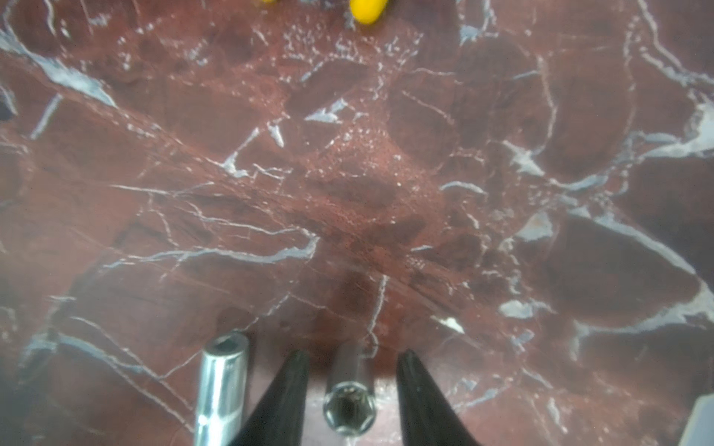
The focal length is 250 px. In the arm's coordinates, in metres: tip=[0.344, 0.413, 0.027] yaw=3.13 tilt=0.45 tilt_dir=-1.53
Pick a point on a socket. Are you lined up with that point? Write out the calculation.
Socket: pixel (350, 404)
Where the gripper would land: (352, 362)
Gap right in the picture ≈ -0.001 m
Gap up in the picture ≈ -0.006 m
Picture right, in the arm's axes = (cos(yaw), sin(yaw)) = (cos(3.13), sin(3.13)) = (-1.000, 0.012)
Picture up, in the arm's axes = (-sin(yaw), cos(yaw)) = (-0.012, -1.000)
Move = gap right × picture right + gap up × picture up = -0.001 × (-1.000, 0.012) + (-0.006) × (-0.012, -1.000) = (0.001, 0.006) m
New position = tip + move = (0.344, 0.413) + (0.001, 0.006) = (0.345, 0.419) m
Length of the move = √(0.001² + 0.006²) = 0.006 m
Lined up (within 0.02 m)? 0.006 < 0.02, so yes
